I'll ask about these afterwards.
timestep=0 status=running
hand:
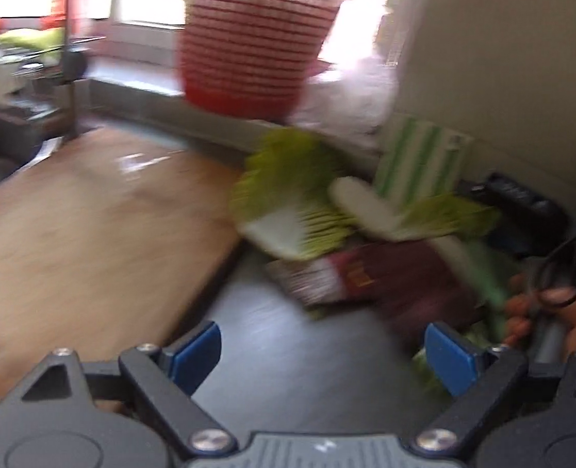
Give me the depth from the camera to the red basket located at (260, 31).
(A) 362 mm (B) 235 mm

A

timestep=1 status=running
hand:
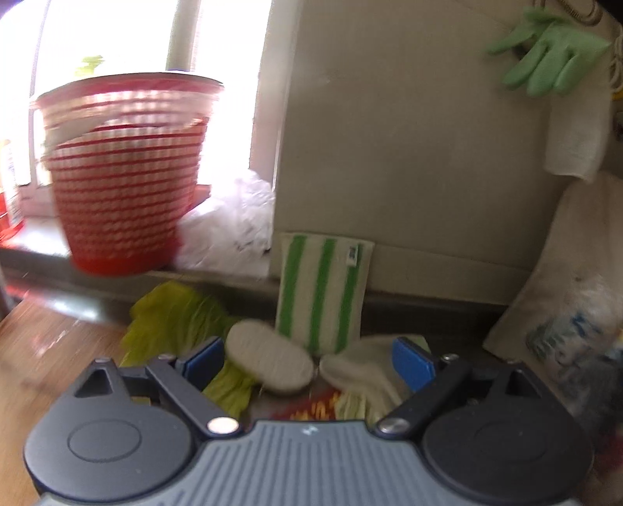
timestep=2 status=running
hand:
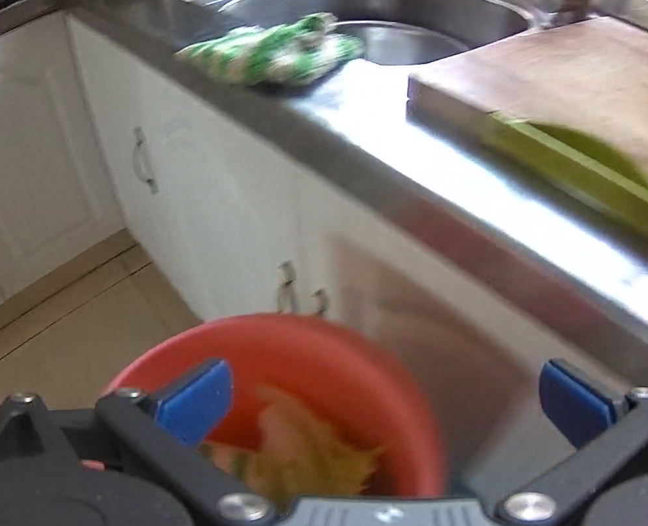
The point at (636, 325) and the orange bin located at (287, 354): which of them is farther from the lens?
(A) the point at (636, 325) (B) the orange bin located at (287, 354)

B

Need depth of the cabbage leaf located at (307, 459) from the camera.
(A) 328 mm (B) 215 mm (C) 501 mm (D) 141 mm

A

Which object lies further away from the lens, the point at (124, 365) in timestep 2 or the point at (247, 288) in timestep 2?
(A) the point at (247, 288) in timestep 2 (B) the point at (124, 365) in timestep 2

B

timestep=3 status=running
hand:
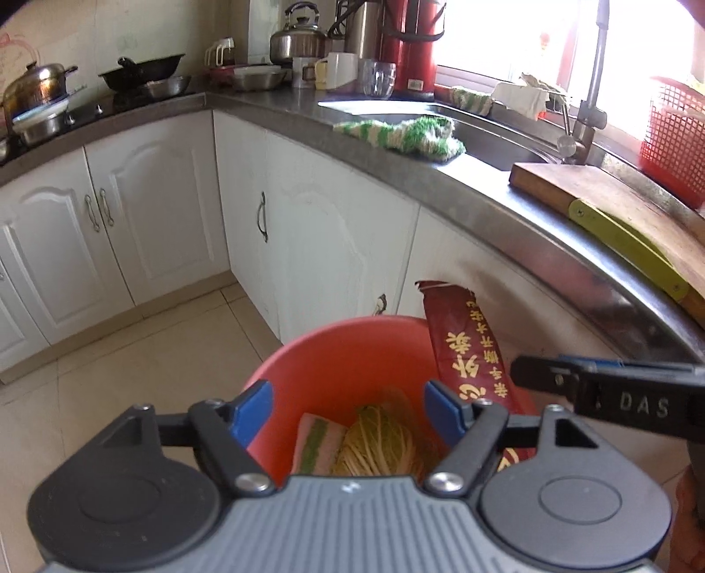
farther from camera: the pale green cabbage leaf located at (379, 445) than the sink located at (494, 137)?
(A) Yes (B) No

B

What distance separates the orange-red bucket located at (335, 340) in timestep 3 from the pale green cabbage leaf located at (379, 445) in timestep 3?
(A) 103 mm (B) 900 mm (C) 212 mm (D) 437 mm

A

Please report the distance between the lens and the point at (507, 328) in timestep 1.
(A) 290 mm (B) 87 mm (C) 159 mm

A

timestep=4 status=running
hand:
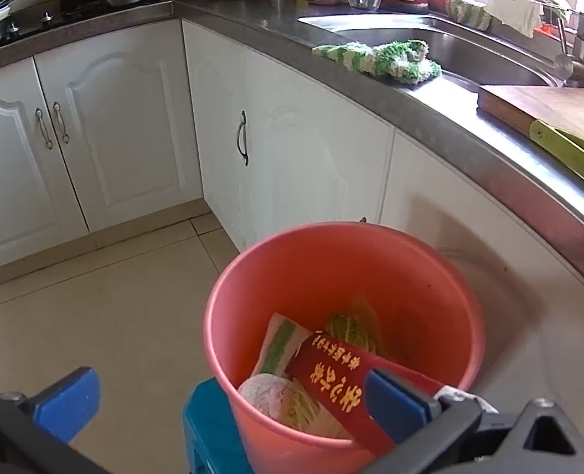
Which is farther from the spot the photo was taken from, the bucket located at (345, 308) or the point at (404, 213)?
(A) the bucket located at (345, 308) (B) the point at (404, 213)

B

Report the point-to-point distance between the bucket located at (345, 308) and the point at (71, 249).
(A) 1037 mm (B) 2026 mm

A

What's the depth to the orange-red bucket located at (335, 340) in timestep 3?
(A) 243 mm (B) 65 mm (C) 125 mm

A

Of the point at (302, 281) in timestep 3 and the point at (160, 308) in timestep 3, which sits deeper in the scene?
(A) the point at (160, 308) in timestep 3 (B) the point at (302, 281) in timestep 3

A

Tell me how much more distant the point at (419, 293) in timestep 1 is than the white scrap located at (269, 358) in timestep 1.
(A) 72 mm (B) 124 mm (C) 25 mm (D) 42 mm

A

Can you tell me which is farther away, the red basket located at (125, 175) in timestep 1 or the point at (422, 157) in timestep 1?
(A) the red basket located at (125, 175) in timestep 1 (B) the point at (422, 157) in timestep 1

B

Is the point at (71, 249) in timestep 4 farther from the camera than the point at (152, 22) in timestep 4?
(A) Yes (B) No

A

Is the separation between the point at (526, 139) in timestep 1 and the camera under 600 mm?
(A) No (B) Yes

B

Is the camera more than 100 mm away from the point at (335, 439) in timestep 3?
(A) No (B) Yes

B

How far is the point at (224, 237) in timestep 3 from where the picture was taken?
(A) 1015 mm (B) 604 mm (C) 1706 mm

A

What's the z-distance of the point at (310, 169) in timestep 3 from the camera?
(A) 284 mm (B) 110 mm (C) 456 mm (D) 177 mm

C

